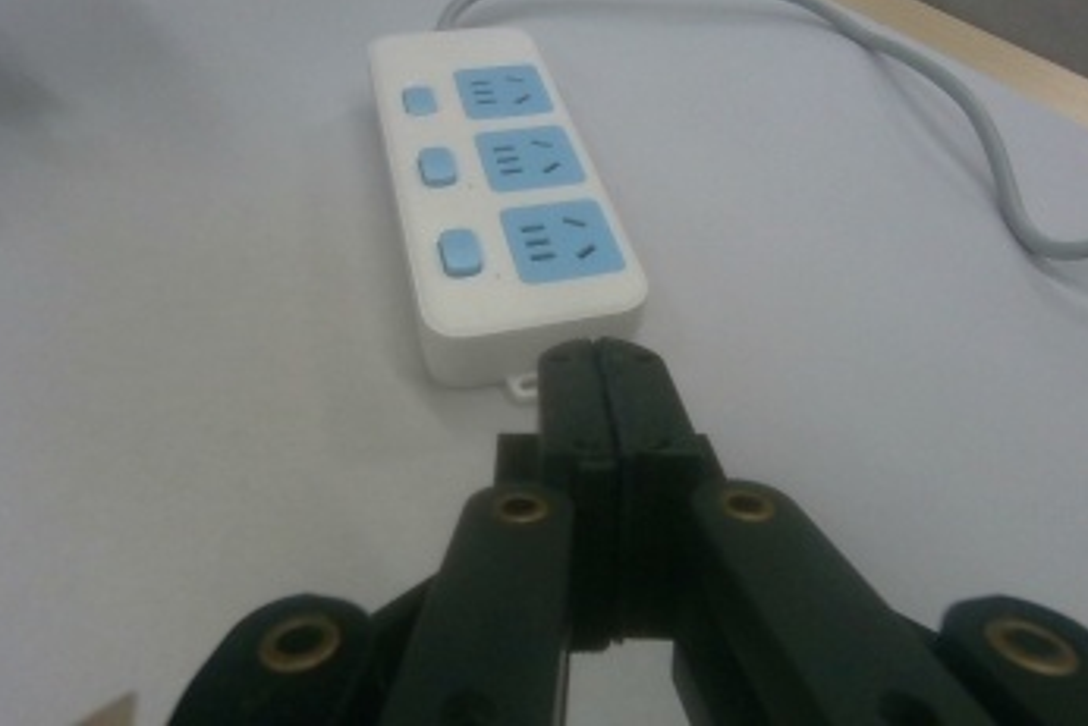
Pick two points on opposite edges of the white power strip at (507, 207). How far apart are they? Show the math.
True span ~ 6.9 cm
Edges: (403, 227), (601, 190)
Apparent span = sqrt((601 - 403)**2 + (227 - 190)**2) = 201 px
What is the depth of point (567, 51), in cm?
34.2
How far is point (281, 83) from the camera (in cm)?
30.9
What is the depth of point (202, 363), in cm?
21.8
